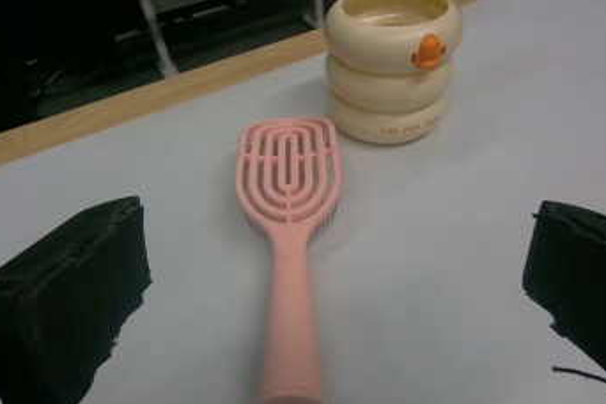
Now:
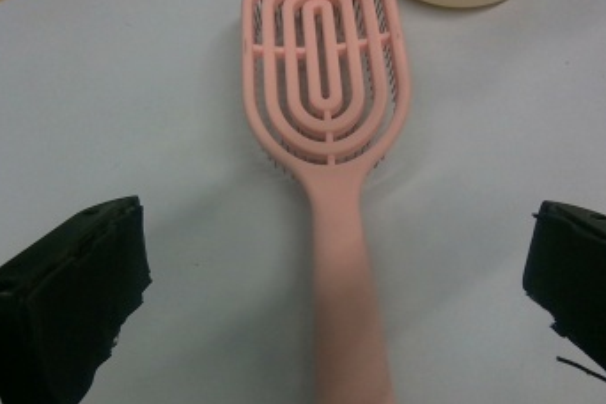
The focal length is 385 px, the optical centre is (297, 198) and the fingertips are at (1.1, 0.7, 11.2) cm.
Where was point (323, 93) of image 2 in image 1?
[286, 181]
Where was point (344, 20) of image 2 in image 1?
[304, 143]
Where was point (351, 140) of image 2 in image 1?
[303, 208]
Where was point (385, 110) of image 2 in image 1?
[325, 191]
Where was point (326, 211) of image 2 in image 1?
[283, 250]
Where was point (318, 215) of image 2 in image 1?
[277, 254]
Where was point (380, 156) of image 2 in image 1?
[322, 219]
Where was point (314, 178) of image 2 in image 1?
[276, 230]
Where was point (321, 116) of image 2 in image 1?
[284, 194]
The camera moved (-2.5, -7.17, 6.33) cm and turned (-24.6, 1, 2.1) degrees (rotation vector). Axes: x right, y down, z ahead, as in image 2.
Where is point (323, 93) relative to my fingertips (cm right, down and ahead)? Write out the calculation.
Match in image 1: (286, 181)
Lens distortion: small
With the camera's turn undone = (286, 181) rotated by (24.6, -1, -2.1) degrees = (273, 1)
Shift in y = 1 - 93 = -92 px
Pixels from centre = 1 - 198 = -197 px
Depth = (focal length * move down - pixels from centre * move ahead) / shift = (385 * (-7.17) - (-197) * 6.33) / (-92) = (-2760.45 - (-1247.01)) / (-92) = -1513.44 / (-92) = 16.5 cm
Right of the camera = (x - centre x) * depth / focal length = (323 - 297) * 16.5 / 385 = 1.1 cm
Down from the camera = (y - centre y) * depth / focal length = (93 - 198) * 16.5 / 385 = -4.5 cm
From the fingertips = (right, down, depth) - fingertips = (1.1, -4.5, 16.5) - (1.1, 0.7, 11.2) = (0.0, -5.2, 5.3) cm
Would closing now pinch that exact spot? no
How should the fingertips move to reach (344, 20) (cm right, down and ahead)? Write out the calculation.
Match in image 1: (304, 143)
Lens distortion: small
With the camera's turn undone = (304, 143) rotated by (24.6, -1, -2.1) degrees = (292, -50)
Shift in y = -50 - 20 = -70 px
Pixels from centre = -50 - 198 = -248 px
Depth = (focal length * move down - pixels from centre * move ahead) / shift = (385 * (-7.17) - (-248) * 6.33) / (-70) = (-2760.45 - (-1569.84)) / (-70) = -1190.61 / (-70) = 17.0 cm
Right of the camera = (x - centre x) * depth / focal length = (344 - 297) * 17.0 / 385 = 2.1 cm
Down from the camera = (y - centre y) * depth / focal length = (20 - 198) * 17.0 / 385 = -7.9 cm
From the fingertips = (right, down, depth) - fingertips = (2.1, -7.9, 17.0) - (1.1, 0.7, 11.2) = (1.0, -8.6, 5.8) cm
Would closing now pinch that exact spot? no
